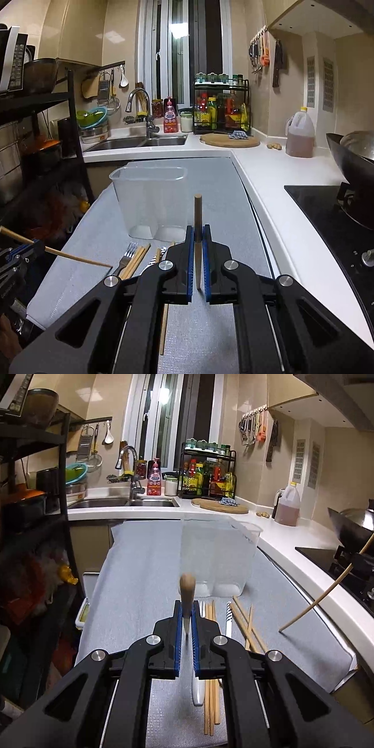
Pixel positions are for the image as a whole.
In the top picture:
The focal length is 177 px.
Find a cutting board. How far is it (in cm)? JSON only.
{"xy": [229, 141], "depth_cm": 91.1}
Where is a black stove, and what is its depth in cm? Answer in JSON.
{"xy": [341, 224], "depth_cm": 29.9}
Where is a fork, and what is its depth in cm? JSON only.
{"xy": [128, 253], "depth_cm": 33.7}
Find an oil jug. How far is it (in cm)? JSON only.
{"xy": [299, 138], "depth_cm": 70.9}
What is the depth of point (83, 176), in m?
0.857
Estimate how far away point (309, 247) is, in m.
0.264
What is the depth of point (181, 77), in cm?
123.7
